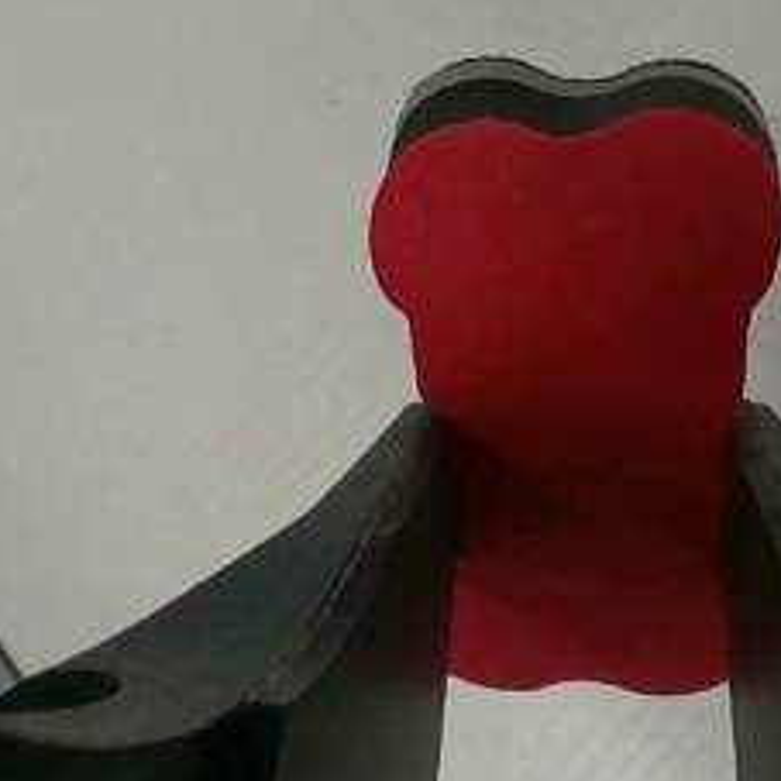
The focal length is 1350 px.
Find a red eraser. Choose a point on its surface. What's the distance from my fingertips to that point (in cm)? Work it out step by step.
Where the fingertips would meet: at (572, 423), depth: about 14.9 cm
Red eraser: at (579, 249), depth: about 12.9 cm
Forward = object depth - fingertip depth = 12.9 - 14.9 = -2.0 cm
Right of the fingertips: about 0.1 cm
Down from the fingertips: about -1.9 cm
Total distance = sqrt(forward^2 + right^2 + down^2) = sqrt((-2.0)^2 + 0.1^2 + (-1.9)^2) = 2.8 cm
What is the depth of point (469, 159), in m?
0.127
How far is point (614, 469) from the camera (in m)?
0.139
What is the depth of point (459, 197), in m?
0.129
